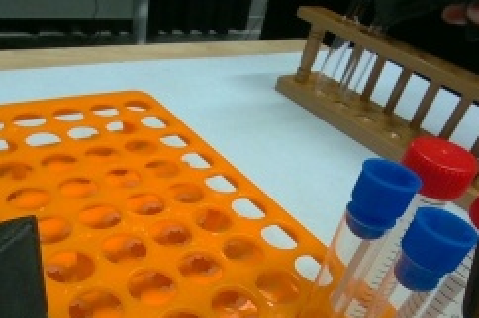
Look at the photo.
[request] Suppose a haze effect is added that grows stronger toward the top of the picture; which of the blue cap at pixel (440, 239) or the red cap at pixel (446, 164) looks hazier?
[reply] The red cap
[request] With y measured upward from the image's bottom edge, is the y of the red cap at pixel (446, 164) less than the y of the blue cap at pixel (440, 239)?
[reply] No
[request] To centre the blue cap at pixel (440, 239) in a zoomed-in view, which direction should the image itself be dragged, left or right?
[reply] Left
